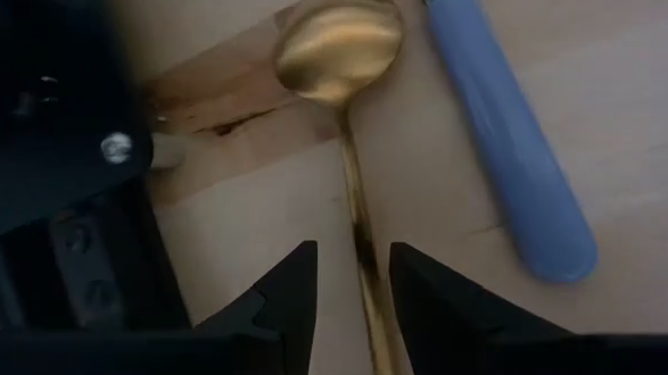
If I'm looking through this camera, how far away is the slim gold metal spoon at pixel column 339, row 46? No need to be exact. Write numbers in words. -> Eleven centimetres
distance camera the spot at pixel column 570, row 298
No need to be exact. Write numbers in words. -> Eleven centimetres
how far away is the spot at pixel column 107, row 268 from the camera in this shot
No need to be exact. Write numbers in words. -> Twelve centimetres
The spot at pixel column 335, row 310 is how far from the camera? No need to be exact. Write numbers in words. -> Thirteen centimetres
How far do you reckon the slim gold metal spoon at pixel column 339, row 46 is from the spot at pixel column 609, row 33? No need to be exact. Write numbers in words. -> Eight centimetres
